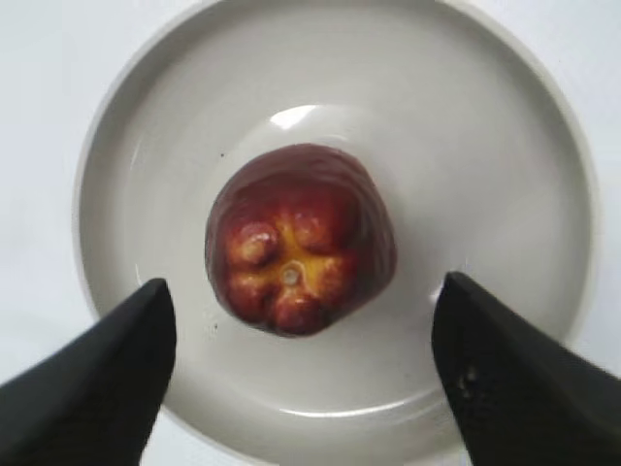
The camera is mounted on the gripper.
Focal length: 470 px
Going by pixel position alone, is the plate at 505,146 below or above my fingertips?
above

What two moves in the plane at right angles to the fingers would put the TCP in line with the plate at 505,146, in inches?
right by 3.4 inches, up by 0.6 inches

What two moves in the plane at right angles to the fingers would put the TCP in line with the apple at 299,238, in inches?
left by 0.1 inches, up by 0.2 inches

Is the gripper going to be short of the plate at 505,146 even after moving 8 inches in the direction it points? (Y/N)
N

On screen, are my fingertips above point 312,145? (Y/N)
N

